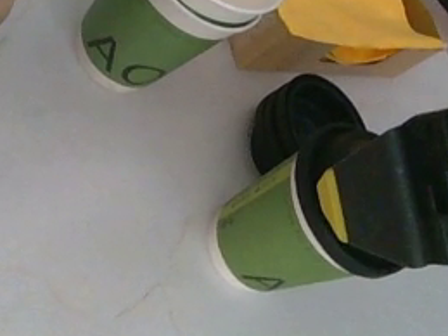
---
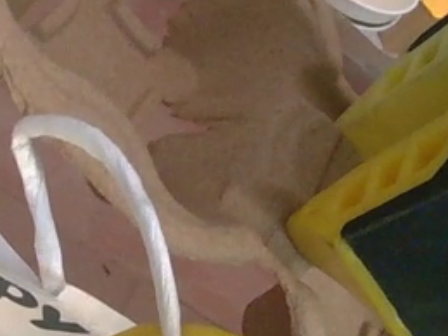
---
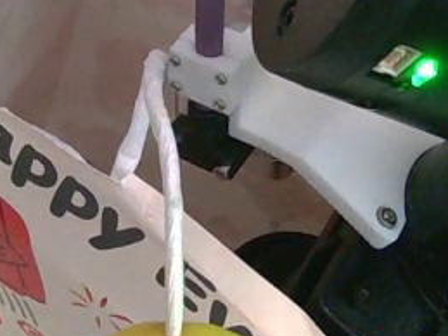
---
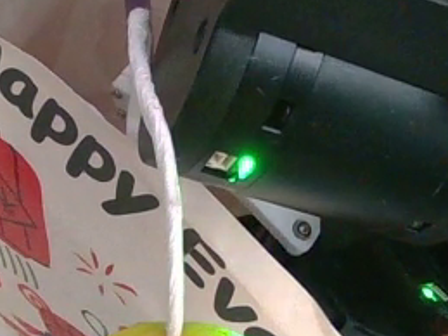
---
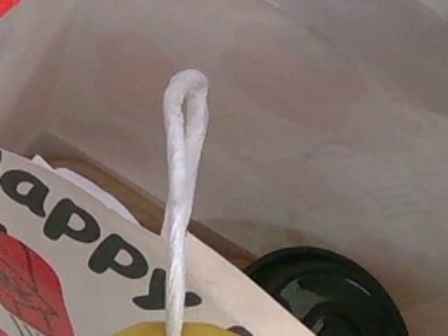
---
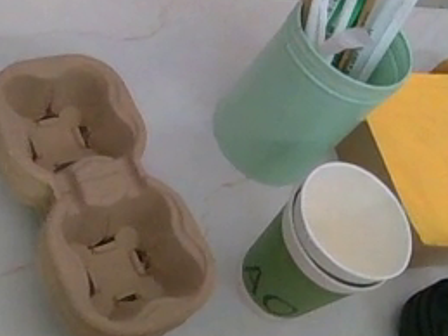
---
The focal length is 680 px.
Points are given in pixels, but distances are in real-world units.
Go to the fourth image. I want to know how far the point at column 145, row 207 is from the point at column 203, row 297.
2.4 cm
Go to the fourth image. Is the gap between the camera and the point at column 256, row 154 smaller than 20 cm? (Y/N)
Y
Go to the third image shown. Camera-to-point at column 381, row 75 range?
10.2 cm
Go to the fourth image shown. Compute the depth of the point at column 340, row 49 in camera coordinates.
10.5 cm
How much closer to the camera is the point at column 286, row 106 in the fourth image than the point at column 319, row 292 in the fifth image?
18.6 cm
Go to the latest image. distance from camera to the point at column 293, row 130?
56.8 cm
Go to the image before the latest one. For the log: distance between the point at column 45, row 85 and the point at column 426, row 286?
20.1 cm
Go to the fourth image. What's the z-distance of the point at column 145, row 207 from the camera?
16.0 cm
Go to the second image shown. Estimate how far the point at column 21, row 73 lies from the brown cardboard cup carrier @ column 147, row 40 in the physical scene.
8.1 cm
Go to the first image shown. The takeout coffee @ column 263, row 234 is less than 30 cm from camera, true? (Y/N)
N
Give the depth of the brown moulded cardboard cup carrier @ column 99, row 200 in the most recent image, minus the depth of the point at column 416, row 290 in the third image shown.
27.0 cm
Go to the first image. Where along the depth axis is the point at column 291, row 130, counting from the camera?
48.6 cm
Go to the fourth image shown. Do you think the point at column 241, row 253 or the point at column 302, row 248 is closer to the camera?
The point at column 241, row 253
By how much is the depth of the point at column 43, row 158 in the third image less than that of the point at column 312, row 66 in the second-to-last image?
10.0 cm
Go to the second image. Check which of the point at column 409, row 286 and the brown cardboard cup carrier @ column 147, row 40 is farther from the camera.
The brown cardboard cup carrier @ column 147, row 40
